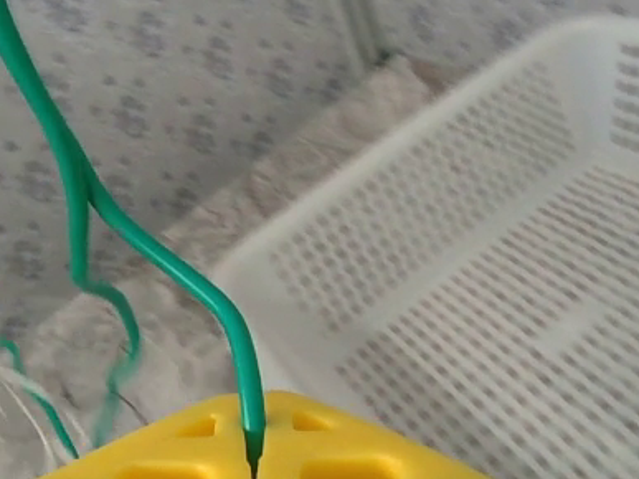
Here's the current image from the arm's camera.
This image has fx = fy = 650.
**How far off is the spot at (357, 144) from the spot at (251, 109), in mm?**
159 mm

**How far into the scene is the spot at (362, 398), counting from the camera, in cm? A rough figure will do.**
43 cm

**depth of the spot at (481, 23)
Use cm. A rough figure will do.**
64 cm

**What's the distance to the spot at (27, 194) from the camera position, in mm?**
616 mm

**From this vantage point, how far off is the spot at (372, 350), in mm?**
454 mm

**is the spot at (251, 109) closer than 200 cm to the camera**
yes

